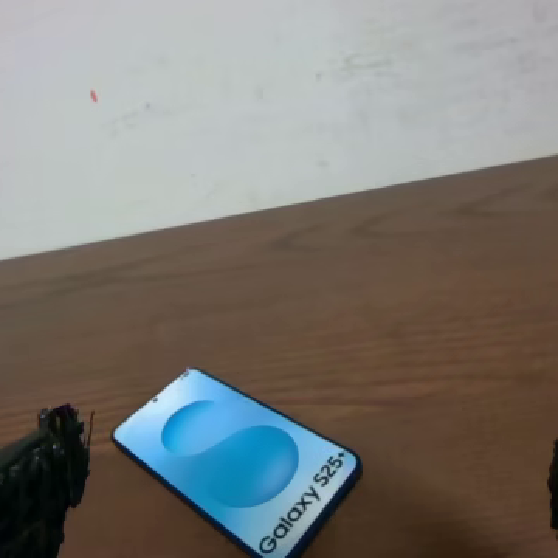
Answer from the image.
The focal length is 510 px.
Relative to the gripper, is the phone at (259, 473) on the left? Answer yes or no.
Yes
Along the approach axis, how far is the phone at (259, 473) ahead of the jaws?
Approx. 138 mm
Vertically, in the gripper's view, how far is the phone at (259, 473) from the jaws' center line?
Down 154 mm
